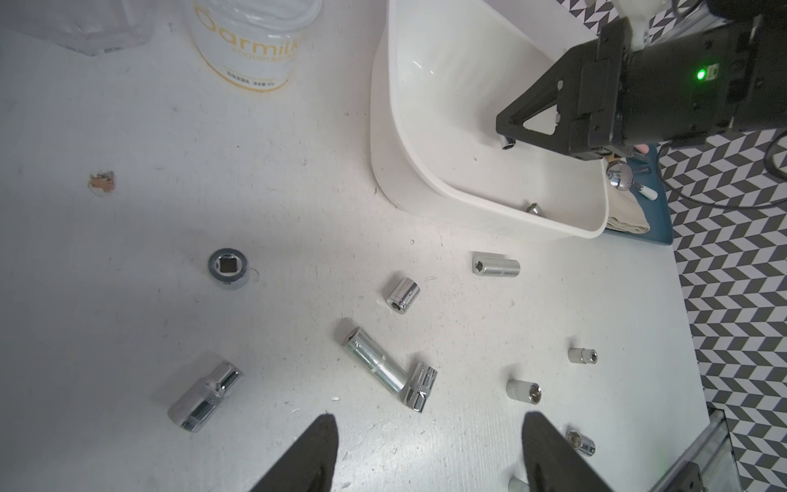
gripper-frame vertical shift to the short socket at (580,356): 14 cm down.
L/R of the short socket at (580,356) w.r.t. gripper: Right.
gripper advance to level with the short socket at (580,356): 16 cm.
